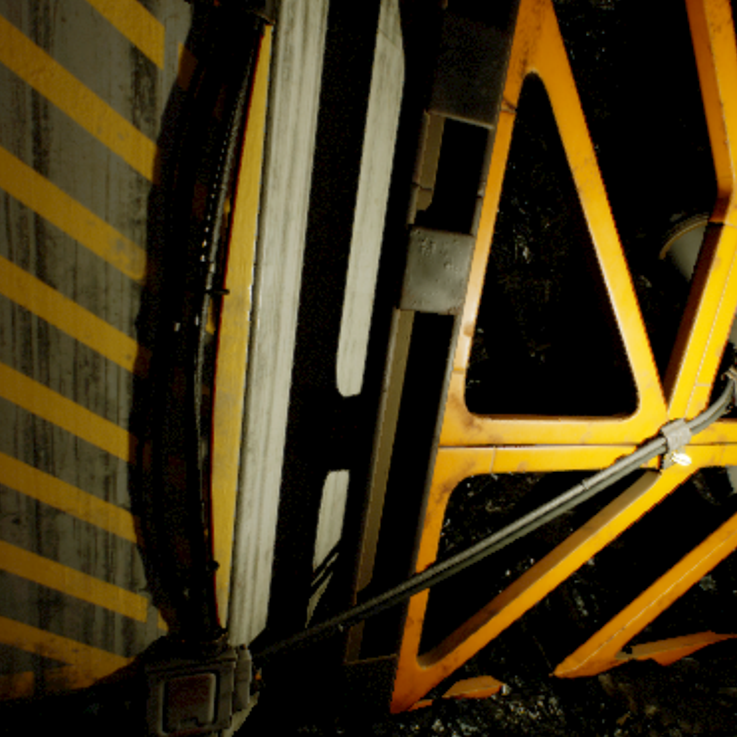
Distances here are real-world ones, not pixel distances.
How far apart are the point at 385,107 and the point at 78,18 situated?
2.16m

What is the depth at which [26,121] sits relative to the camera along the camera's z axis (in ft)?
9.53

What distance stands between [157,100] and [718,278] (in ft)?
13.3

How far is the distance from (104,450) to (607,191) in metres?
5.17

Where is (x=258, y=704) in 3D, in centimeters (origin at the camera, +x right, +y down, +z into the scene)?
(-82, 254, 447)

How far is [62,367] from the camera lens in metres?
3.16

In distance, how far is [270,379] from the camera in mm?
3735

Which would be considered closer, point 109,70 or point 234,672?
point 109,70

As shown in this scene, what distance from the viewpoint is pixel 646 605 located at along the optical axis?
5630 millimetres

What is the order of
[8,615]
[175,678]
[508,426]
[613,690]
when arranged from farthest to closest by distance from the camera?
[613,690] > [508,426] > [175,678] > [8,615]

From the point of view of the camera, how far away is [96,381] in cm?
323

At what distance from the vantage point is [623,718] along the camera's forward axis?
5.21 m

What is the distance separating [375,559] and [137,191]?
2751 millimetres

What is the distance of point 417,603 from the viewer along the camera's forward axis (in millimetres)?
4462

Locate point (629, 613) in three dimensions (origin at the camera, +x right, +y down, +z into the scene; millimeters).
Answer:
(2451, 2316, 5648)

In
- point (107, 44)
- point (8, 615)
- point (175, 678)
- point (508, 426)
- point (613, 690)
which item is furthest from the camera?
point (613, 690)

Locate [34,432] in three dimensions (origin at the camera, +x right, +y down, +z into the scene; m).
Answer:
(-1.66, 0.34, 3.17)

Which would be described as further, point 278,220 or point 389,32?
point 389,32

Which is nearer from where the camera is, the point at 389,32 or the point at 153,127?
the point at 153,127

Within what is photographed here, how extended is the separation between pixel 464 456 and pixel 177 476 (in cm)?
191

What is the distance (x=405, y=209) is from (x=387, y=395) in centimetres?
107

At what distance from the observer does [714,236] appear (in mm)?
4824

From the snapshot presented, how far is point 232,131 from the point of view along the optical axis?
3.17 m
